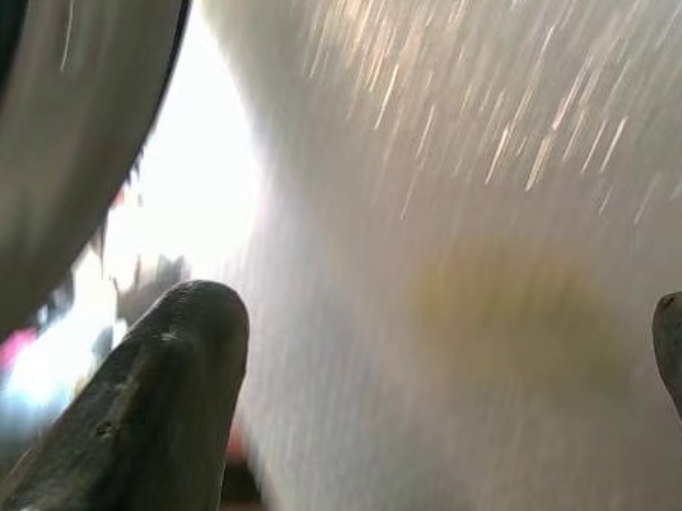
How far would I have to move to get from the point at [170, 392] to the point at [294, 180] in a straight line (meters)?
It comes to 0.157 m.

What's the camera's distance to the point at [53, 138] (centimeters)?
Close to 16.1 cm.

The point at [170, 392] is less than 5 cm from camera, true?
no

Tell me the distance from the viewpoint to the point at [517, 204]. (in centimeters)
The point at [517, 204] sits about 17.8 cm away.

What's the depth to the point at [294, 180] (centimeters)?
22.1 cm from the camera.

